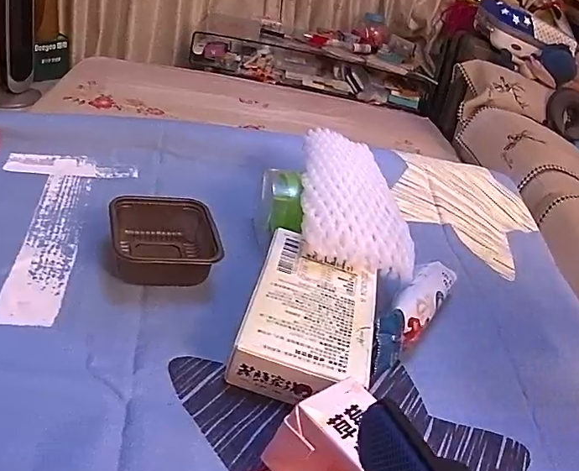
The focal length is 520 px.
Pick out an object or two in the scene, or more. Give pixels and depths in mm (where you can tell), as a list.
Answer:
- white box (311,321): 288 mm
- tube (427,288): 348 mm
- dark tray (164,238): 358 mm
- blue tablecloth (5,404): 222 mm
- green tape roll (282,199): 368 mm
- foam net (357,212)

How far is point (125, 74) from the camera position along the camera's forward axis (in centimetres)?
229.9

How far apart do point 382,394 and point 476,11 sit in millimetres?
2667

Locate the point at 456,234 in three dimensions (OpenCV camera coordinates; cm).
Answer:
(16.2, -0.3, 47.8)

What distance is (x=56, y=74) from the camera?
239.7 cm

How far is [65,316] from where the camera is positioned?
28.3 centimetres

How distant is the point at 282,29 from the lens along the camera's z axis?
8.916ft

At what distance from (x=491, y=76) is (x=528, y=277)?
1.95 meters

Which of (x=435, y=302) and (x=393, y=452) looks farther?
(x=435, y=302)

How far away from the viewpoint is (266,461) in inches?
8.82

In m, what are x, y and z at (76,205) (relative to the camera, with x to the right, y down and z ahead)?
(-0.163, -0.025, 0.376)

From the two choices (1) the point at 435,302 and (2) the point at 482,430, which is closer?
(2) the point at 482,430

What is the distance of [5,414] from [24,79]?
2.45 metres

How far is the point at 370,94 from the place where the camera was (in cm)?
254.5

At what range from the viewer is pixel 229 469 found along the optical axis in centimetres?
23.2

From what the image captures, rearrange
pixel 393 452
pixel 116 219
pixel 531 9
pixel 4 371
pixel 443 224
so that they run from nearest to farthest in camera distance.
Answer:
pixel 393 452 → pixel 4 371 → pixel 116 219 → pixel 443 224 → pixel 531 9

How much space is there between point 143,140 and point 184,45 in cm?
249.9

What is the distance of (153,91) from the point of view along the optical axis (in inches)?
84.24
